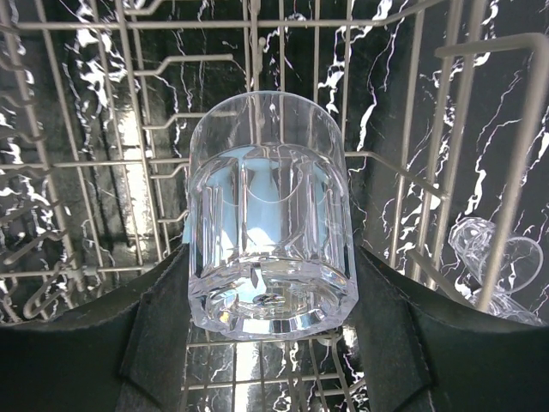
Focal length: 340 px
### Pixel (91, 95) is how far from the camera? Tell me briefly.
Measured from the camera, pixel (91, 95) is 31.0 cm away.

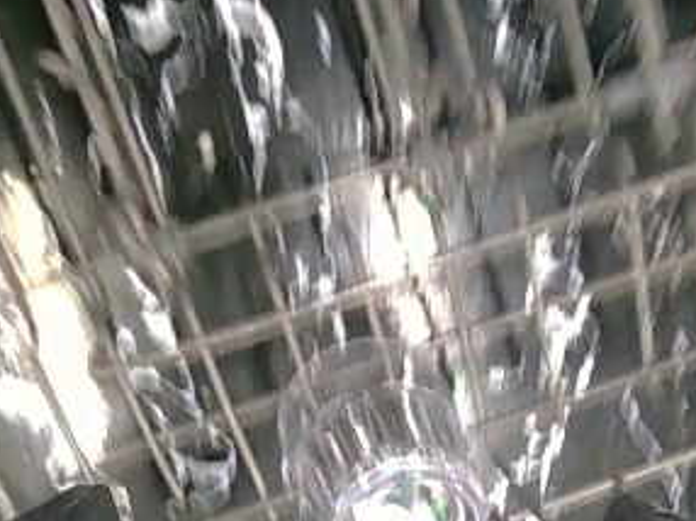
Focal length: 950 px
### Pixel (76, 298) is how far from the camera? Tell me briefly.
Measured from the camera, pixel (76, 298) is 36.8 cm away.

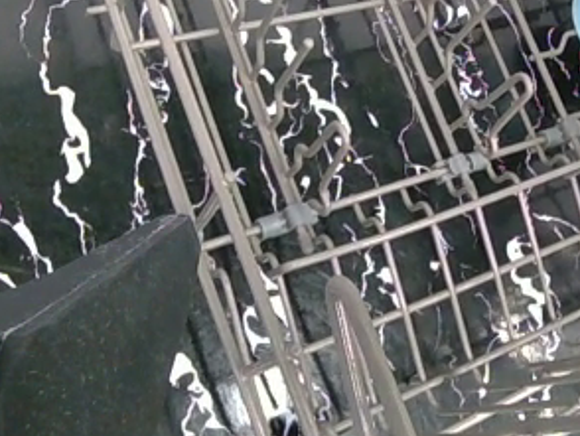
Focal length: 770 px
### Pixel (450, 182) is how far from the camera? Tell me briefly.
Measured from the camera, pixel (450, 182) is 46.5 cm away.

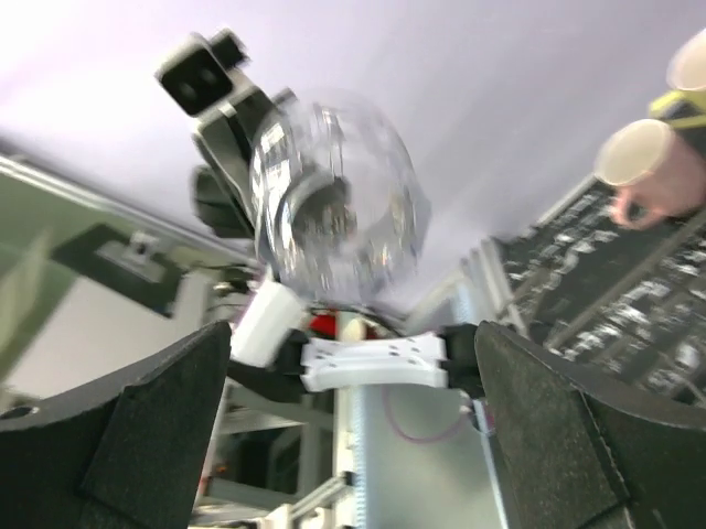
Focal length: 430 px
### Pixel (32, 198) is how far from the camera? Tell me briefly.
Measured from the camera, pixel (32, 198) is 265.8 cm away.

